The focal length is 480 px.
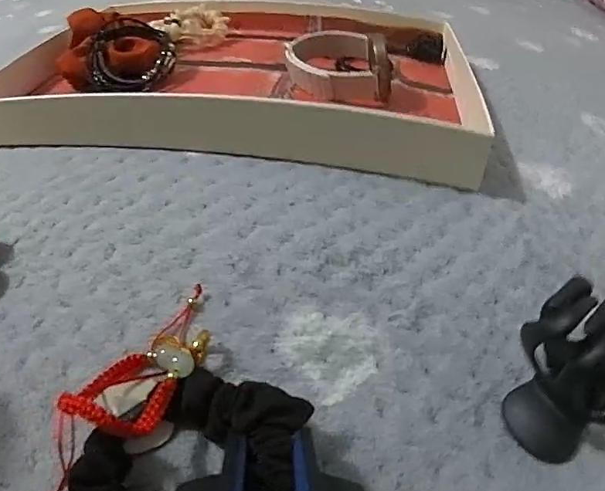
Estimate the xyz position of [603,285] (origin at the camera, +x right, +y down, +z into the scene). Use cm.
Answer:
(13.9, 1.3, 18.8)

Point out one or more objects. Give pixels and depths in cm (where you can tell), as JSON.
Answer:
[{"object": "black hair clip", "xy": [579, 371], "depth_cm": 11.5}, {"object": "black scrunchie", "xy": [235, 429], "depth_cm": 11.3}, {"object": "tray", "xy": [235, 132], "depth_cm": 23.7}, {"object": "red cord charm", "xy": [127, 402]}]

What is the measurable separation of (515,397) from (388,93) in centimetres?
21.8

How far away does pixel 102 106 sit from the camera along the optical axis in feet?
0.776

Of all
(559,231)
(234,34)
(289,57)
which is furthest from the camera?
(234,34)

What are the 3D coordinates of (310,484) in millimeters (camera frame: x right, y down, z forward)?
(2, 49, 89)

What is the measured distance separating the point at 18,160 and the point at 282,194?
16.7 centimetres

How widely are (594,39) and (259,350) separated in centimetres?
80.8

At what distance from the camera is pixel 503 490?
0.394 feet

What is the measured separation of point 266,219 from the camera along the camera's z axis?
0.207 metres

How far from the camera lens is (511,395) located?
5.59 inches

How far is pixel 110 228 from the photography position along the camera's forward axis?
7.91 inches

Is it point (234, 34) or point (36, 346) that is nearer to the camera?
point (36, 346)

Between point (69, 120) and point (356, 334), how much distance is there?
0.202 metres

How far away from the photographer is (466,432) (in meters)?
0.135

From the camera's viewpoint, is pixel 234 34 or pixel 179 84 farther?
pixel 234 34

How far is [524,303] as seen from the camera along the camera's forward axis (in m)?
0.178

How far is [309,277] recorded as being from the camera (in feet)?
0.598
